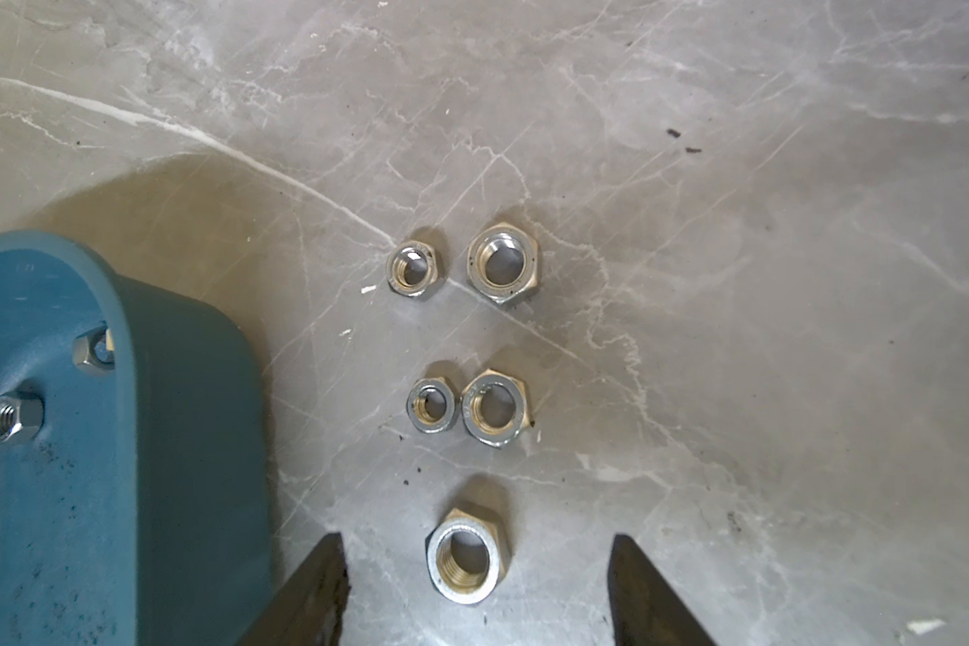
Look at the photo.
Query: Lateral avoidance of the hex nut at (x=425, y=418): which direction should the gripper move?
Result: Right
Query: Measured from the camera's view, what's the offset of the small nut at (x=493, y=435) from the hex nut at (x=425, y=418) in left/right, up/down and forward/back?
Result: Right by 2.3 cm / down by 0.2 cm / back by 1.1 cm
